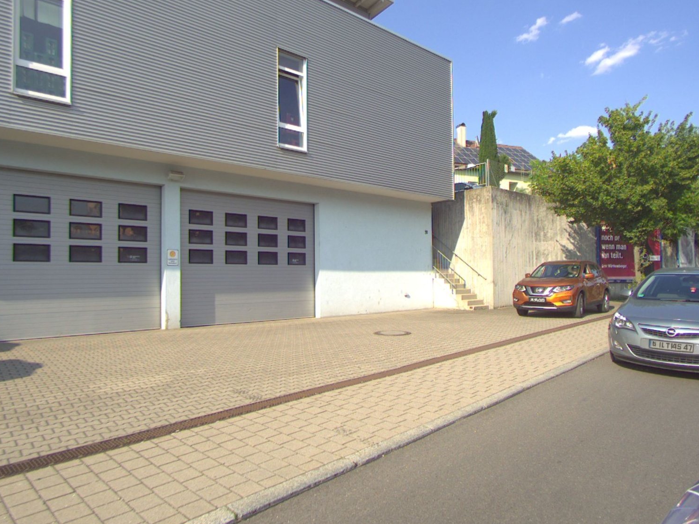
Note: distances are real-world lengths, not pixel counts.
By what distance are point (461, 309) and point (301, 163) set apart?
7783 mm

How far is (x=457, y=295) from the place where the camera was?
687 inches

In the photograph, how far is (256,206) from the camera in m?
13.4

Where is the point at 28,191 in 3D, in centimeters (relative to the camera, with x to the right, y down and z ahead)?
(-685, -145, 964)

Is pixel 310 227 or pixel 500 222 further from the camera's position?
pixel 500 222

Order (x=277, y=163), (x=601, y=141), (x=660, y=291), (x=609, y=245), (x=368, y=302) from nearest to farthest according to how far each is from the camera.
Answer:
(x=660, y=291)
(x=277, y=163)
(x=368, y=302)
(x=601, y=141)
(x=609, y=245)

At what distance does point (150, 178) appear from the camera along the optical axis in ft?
36.5

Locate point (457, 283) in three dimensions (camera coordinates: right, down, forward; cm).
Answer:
(407, 79, 1792)

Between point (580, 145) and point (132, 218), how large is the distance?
1494 cm

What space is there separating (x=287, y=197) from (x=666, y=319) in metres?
9.89

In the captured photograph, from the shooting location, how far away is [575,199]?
1647 centimetres

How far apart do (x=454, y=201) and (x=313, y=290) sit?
24.5 ft

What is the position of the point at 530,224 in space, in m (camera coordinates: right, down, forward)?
(7.36, -1.47, 19.37)

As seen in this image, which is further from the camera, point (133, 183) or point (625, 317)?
point (133, 183)

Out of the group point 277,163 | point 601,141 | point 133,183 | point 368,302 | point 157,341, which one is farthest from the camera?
point 601,141

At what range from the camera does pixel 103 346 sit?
8.51m

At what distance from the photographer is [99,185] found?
10.6 m

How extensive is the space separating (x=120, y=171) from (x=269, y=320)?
5.55 m

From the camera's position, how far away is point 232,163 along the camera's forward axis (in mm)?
11710

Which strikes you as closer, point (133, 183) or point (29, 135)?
point (29, 135)

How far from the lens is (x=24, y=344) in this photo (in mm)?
8805

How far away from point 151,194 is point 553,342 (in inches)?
378

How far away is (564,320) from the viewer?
12375mm
